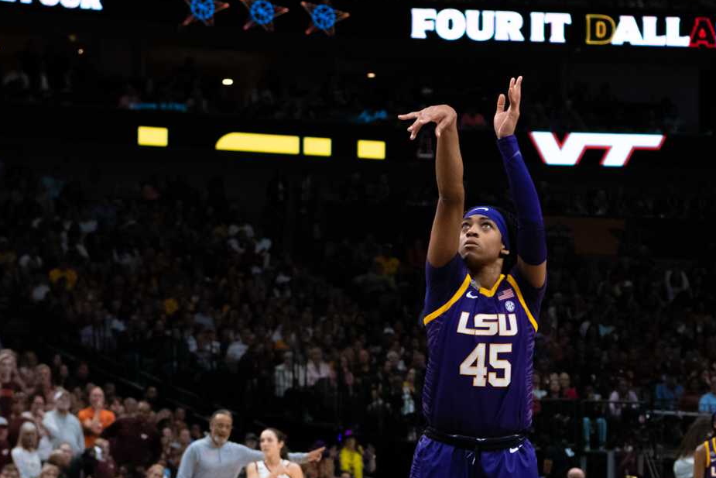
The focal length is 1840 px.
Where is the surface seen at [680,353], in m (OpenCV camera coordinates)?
(6.51, 2.32, 36.94)

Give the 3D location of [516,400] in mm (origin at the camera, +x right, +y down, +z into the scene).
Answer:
(675, 688, 7806)

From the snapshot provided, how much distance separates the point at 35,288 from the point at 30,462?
12243mm

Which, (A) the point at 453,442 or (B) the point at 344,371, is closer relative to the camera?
(A) the point at 453,442

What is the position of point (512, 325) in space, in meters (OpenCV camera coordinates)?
(0.66, 0.37, 7.79)

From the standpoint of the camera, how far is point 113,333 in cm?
3178

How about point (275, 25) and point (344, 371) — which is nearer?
point (344, 371)

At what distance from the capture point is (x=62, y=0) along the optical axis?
38.3 m

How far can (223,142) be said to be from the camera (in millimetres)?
40554

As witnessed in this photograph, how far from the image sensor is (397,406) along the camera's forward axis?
1200 inches

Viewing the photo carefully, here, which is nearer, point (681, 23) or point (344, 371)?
point (344, 371)

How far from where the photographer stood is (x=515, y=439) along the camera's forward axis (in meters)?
7.83

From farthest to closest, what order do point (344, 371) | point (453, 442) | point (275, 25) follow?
point (275, 25) → point (344, 371) → point (453, 442)

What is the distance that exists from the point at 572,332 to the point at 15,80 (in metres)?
12.5

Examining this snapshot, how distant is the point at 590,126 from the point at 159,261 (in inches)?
449

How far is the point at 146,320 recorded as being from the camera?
32836mm

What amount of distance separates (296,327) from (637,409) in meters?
7.45

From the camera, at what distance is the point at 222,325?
109 feet

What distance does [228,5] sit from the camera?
39812 millimetres

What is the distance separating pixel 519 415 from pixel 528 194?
97 centimetres

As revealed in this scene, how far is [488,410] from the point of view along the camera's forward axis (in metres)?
7.76

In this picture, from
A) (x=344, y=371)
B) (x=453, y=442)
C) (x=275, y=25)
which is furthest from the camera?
(x=275, y=25)

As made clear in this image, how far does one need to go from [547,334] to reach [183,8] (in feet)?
34.8
